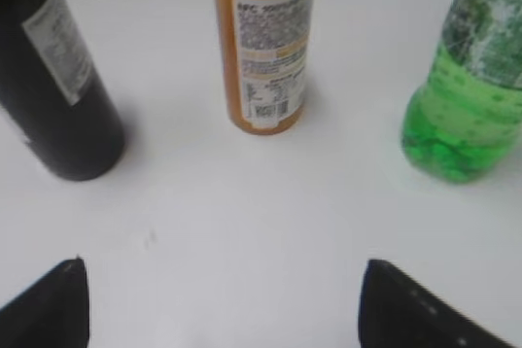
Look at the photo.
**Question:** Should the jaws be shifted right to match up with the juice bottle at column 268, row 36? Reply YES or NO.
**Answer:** YES

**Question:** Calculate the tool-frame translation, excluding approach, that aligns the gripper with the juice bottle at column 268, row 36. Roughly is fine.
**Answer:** You'd move 2 centimeters right and 5 centimeters up.

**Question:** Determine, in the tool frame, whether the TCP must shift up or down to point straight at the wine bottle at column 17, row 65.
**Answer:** It's up in the gripper's frame.

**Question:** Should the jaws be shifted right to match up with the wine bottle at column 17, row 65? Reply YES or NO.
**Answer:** NO

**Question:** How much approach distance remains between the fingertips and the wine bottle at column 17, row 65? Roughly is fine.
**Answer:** Roughly 11 centimeters.

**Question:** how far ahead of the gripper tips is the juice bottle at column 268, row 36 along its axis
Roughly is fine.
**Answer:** Roughly 13 centimeters ahead of the tips.

